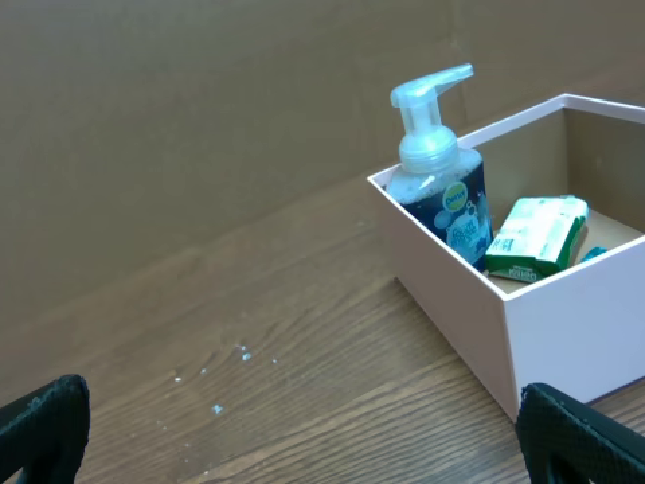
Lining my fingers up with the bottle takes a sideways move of 0.09 m right.
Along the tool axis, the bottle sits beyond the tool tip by 0.23 m.
